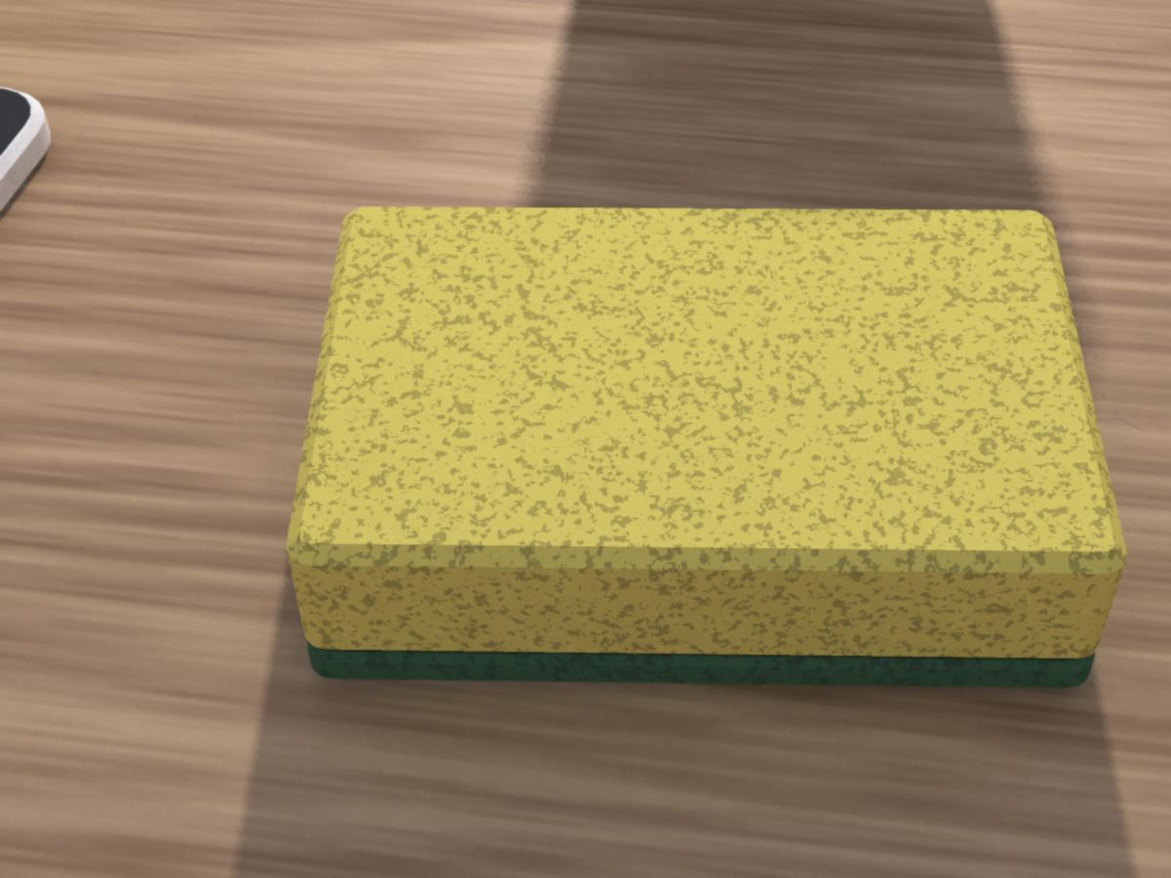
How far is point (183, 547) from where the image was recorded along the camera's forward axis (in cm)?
27.1

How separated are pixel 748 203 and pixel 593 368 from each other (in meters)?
0.080

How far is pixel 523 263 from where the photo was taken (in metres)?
0.270

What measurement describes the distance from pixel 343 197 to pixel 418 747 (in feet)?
0.386

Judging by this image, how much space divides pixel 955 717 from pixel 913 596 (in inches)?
0.91

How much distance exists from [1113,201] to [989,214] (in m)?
0.056

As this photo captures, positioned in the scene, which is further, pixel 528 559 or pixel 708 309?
pixel 708 309

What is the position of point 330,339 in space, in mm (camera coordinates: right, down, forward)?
(-37, -14, 261)

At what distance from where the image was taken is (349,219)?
27.9cm

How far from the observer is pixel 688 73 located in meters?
0.349

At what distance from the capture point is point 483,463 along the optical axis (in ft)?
0.799

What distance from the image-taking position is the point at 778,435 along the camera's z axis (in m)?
0.246

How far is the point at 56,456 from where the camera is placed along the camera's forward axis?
0.284 metres

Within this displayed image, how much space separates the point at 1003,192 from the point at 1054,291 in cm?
6.3

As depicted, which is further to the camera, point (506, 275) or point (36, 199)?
point (36, 199)

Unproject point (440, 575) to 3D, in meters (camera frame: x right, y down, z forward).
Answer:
(-0.019, 0.018, 0.236)

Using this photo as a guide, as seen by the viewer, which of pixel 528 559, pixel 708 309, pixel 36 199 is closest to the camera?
pixel 528 559

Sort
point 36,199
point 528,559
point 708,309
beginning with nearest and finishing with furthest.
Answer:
point 528,559, point 708,309, point 36,199

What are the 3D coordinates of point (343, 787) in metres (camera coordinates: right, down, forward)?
(-0.032, 0.047, 0.243)

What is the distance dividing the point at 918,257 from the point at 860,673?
6.4 cm

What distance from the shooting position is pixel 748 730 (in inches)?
9.76

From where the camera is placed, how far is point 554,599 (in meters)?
0.239
